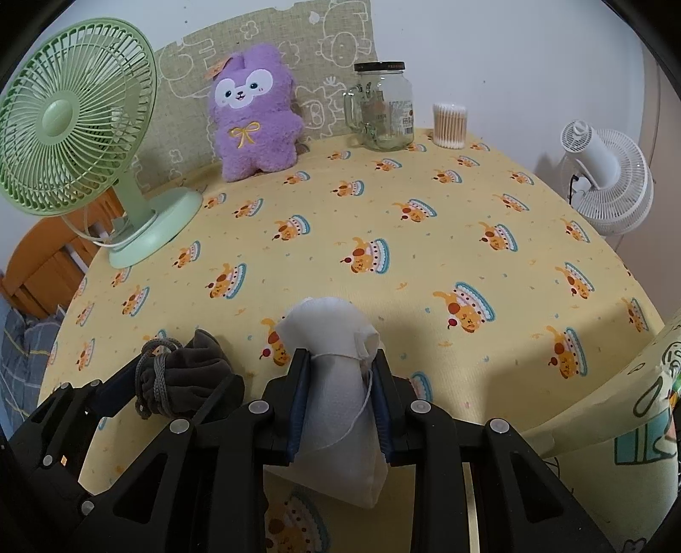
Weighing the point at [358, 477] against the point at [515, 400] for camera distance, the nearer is the point at [358, 477].
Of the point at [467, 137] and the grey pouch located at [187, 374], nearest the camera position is the grey pouch located at [187, 374].
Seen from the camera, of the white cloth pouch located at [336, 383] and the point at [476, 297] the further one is the point at [476, 297].
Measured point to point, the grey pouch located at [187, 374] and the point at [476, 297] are 182 mm apart.
